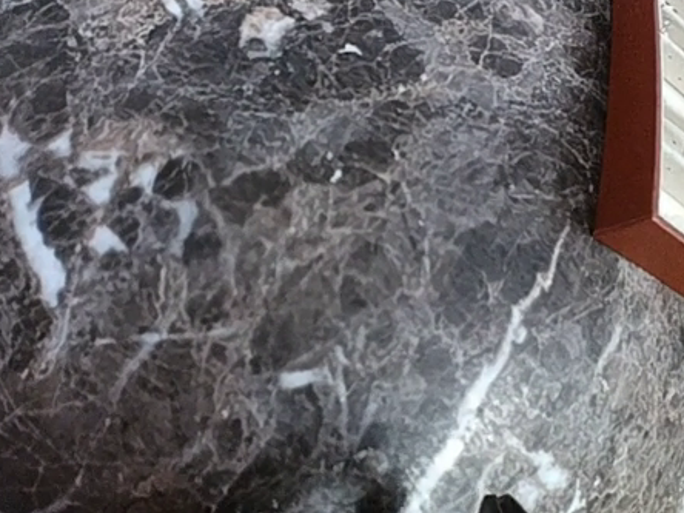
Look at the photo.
Q1. the spot at (344, 273) vs the spot at (536, 73), which is further away
A. the spot at (344, 273)
B. the spot at (536, 73)
A1. B

Q2. Estimate the camera's range to the spot at (385, 413).
A. 11.3 cm
B. 20.7 cm
A2. A

Q3. From where the camera sits, does the spot at (281, 23) lie nearer than the spot at (596, 43)?
A. No
B. Yes
A3. B

Q4. how far is the spot at (281, 23) from the spot at (536, 73) in real life
A. 5.6 cm
B. 8.2 cm
A4. B

Q5. How far would I have to move to get from the spot at (596, 43) to the spot at (466, 350) in a straight line?
A. 12.7 cm
B. 6.7 cm
A5. A

Q6. Which of the two, the spot at (466, 350) or the spot at (466, 14), is further from the camera?
A. the spot at (466, 350)
B. the spot at (466, 14)
A6. B

